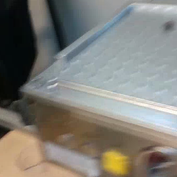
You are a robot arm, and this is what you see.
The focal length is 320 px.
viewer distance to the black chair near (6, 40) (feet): 3.9
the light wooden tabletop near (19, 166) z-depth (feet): 2.3
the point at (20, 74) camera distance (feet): 4.3
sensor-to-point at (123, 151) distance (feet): 0.9
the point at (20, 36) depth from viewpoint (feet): 4.2
